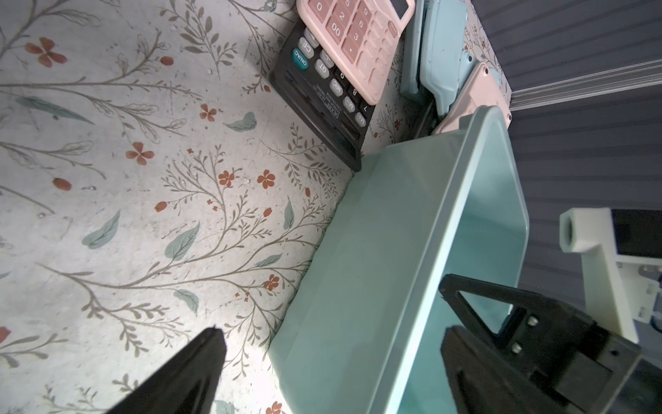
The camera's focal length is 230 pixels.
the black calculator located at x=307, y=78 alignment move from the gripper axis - 0.021 meters to the left and 0.090 meters up
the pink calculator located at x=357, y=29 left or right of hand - right
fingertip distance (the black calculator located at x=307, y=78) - 0.195 meters
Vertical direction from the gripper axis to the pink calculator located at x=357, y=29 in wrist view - up
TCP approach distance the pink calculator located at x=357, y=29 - 0.219 meters
